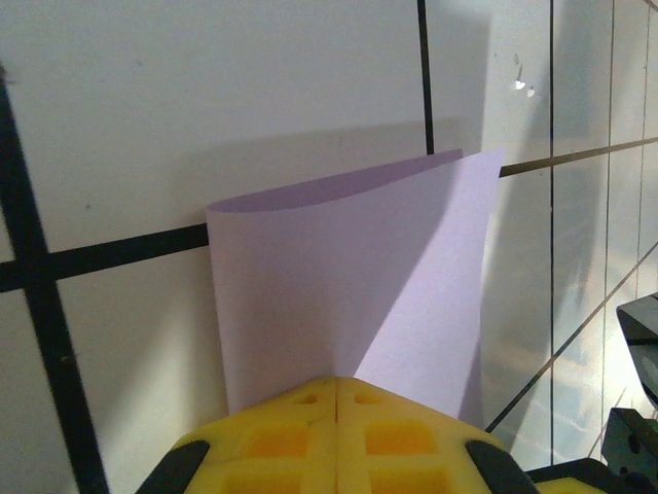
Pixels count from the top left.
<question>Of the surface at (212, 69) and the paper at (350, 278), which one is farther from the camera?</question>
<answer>the paper at (350, 278)</answer>
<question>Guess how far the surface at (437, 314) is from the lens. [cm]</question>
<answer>about 12.2 centimetres</answer>
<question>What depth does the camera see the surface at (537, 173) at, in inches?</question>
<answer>about 6.9 inches</answer>
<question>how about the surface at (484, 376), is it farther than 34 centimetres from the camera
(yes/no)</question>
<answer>no</answer>
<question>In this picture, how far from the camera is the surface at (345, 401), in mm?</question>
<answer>about 78 millimetres</answer>
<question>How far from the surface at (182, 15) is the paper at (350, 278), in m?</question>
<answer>about 0.060 metres</answer>
